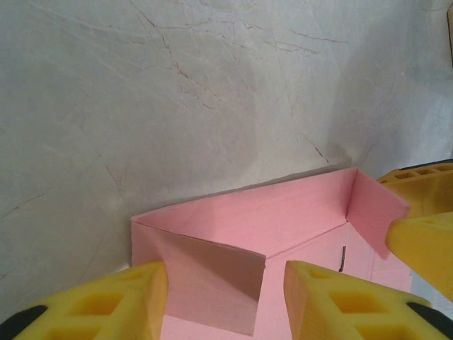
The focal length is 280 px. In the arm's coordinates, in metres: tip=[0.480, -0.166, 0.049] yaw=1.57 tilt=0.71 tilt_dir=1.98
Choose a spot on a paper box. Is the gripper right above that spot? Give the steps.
Paper box: pixel (225, 246)
Where the gripper would land: (224, 276)
Offset right in the picture: about -0.003 m
Offset up in the picture: about 0.014 m
Picture right, in the arm's axes = (cos(yaw), sin(yaw)) = (cos(1.57), sin(1.57)) = (0.001, 1.000)
Picture up, in the arm's axes = (-sin(yaw), cos(yaw)) = (-1.000, 0.001)
Move = offset right * picture right + offset up * picture up = -0.003 * (0.001, 1.000) + 0.014 * (-1.000, 0.001) = (-0.014, -0.003) m
Target = tip + move = (0.480, -0.166) + (-0.014, -0.003) = (0.466, -0.169) m
Distance to move = sqrt((-0.014)^2 + (-0.003)^2) = 0.014 m
Lined up (within 0.02 m)? 0.014 < 0.02, so yes
